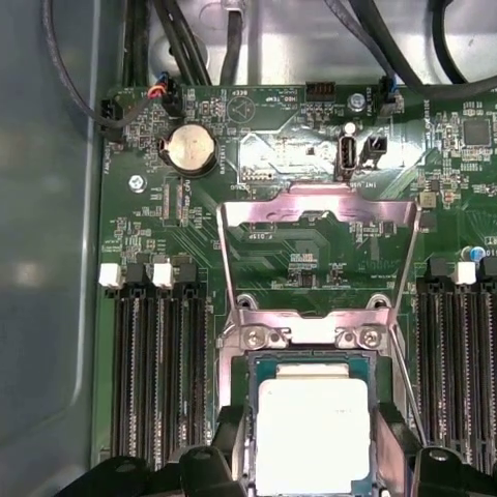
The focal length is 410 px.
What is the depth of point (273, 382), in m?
0.16
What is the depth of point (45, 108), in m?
0.14
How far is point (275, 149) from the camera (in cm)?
17.8
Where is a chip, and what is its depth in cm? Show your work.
Pixel: (476, 128)
Edges: (463, 132), (490, 132)
Apparent size = 490 - 463 = 27 px
Physical size ~ 1.2 cm
Distance = focal length * physical size / apparent size = 410 * 1.2 / 27 = 18.2 cm
